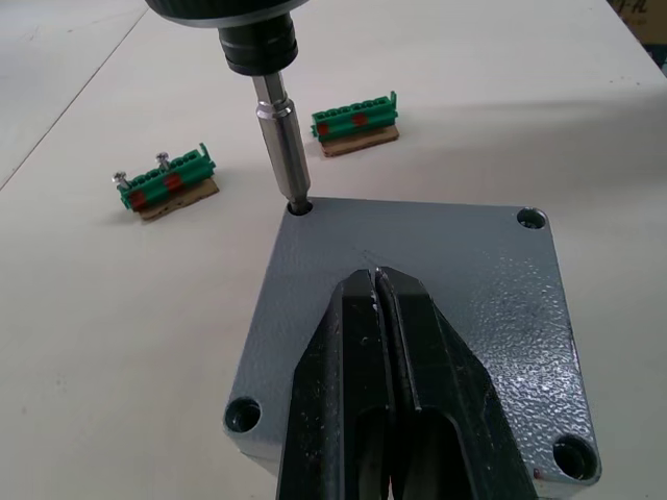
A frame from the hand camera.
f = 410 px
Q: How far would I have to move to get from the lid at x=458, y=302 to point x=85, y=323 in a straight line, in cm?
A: ~15.6 centimeters
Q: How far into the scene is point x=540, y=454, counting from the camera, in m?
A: ~0.076 meters
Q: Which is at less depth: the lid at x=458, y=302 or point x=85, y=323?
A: the lid at x=458, y=302
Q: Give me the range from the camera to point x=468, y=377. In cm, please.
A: ~7.2 centimeters
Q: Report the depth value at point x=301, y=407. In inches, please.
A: ~2.5 inches
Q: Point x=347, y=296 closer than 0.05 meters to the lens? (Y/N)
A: N
